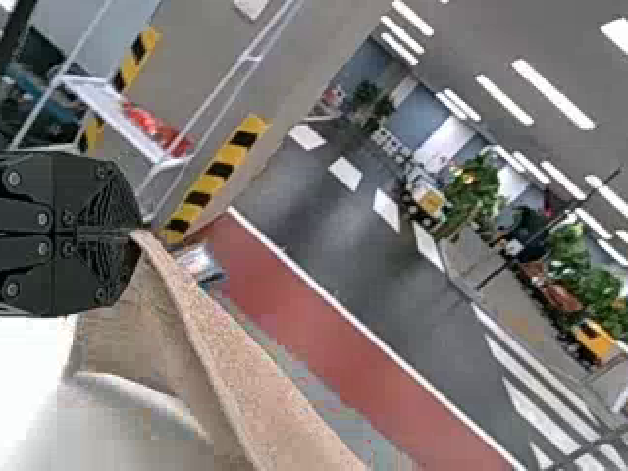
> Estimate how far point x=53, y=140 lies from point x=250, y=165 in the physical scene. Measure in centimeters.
105.8 centimeters
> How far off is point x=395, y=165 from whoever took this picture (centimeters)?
1253.1 centimeters
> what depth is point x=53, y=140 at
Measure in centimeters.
217.0 centimeters
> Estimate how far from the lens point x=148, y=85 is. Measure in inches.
78.2 inches
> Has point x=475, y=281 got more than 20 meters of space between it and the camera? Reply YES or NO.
NO
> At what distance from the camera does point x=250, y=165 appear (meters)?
2.327 meters
